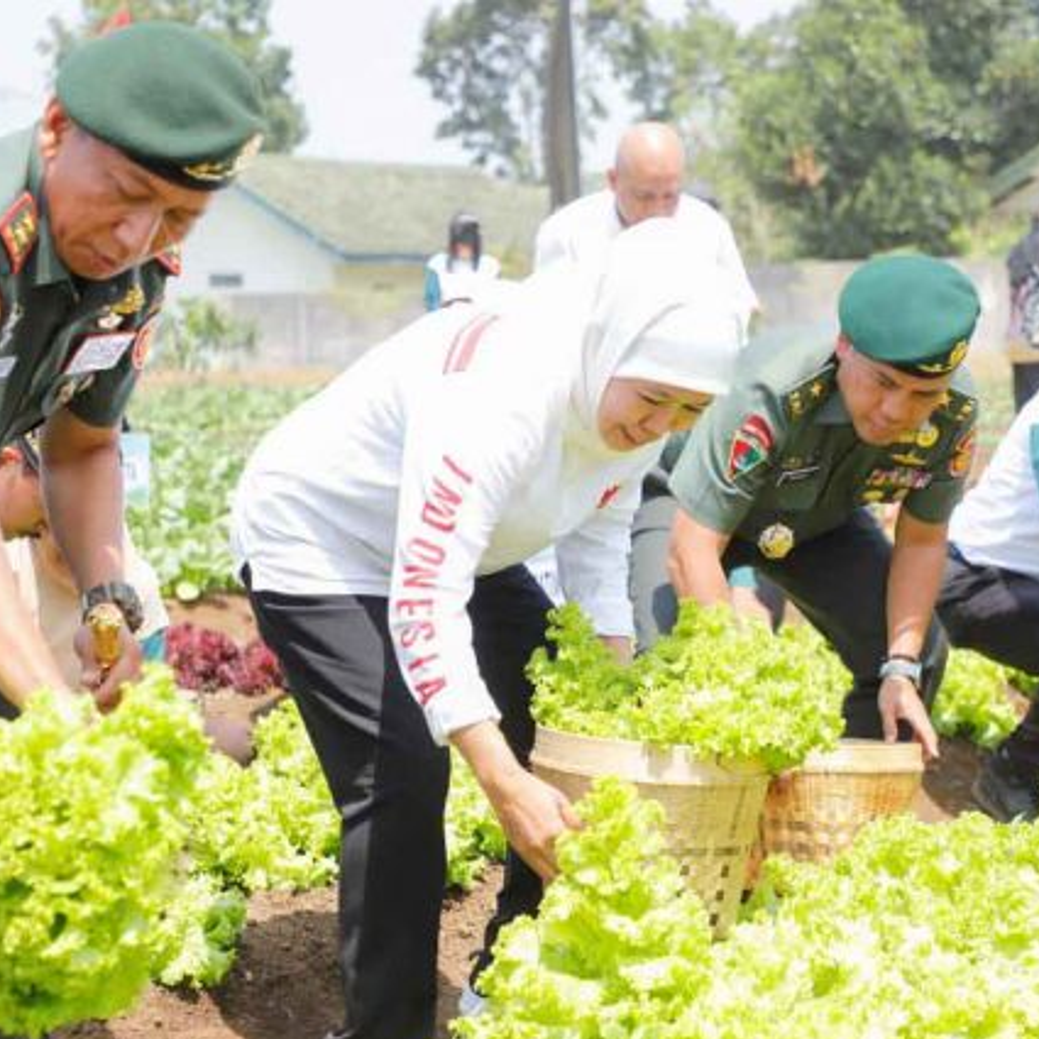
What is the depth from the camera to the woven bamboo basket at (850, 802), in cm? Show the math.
Opposite edges: (760, 845), (923, 752)
Physical size across the line of sight ≈ 46.1 cm
Size in pixels = √((923 - 760)² + (845 - 752)²) = 188 px
Focal length ≈ 1790 px
Depth = focal length · physical size / size in pixels = 1790 · 46.1 / 188 = 438.9 cm
